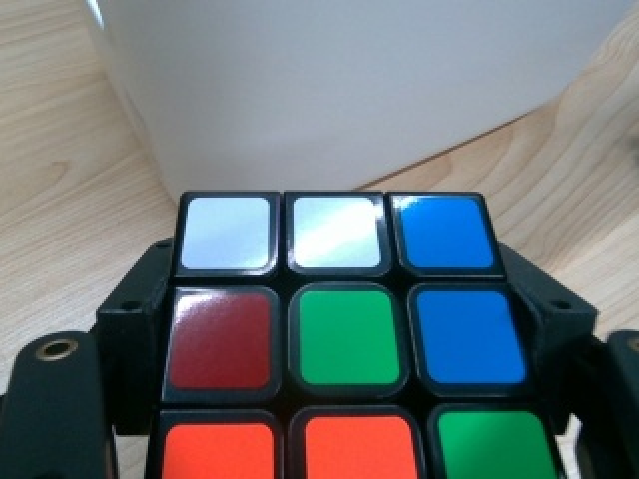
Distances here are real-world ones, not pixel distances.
Operator: I'm wondering how far the spot at pixel x=592, y=404 is from the spot at pixel x=504, y=98. No need to be exact.
Robot: 194 millimeters
Operator: Which one is closer to the lens, the spot at pixel x=588, y=314 or the spot at pixel x=186, y=116, in this image?
Robot: The spot at pixel x=588, y=314
Operator: depth of the spot at pixel x=266, y=146
No need to be exact.
Robot: 158 millimeters
Operator: how far away is the spot at pixel x=522, y=406 from the camera in this shot
No need to be exact.
Robot: 71 millimeters
Operator: What's the depth of the spot at pixel x=504, y=98 in this frame? No need to be exact.
Robot: 229 millimeters
Operator: I'd like the distance from the camera to the spot at pixel x=592, y=404. No need to be exact.
Robot: 70 millimeters
